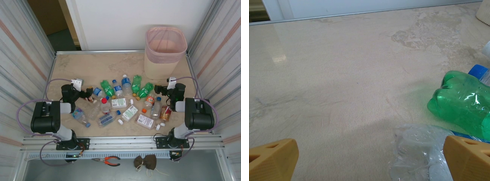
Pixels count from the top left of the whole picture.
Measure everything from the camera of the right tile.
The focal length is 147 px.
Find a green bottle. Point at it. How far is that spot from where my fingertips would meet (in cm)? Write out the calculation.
Where the fingertips would meet: pixel (369, 143), depth ≈ 9.4 cm
Green bottle: pixel (460, 102), depth ≈ 15.3 cm
Ahead = object depth − fingertip depth = 15.3 − 9.4 = 5.9 cm
Right of the fingertips ≈ 9.6 cm
Down from the fingertips ≈ -2.1 cm
Distance = √(ahead² + right² + down²) = √(5.9² + 9.6² + (-2.1)²) = 11.5 cm
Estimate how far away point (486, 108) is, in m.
0.14
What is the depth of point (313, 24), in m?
0.35
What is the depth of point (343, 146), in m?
0.16
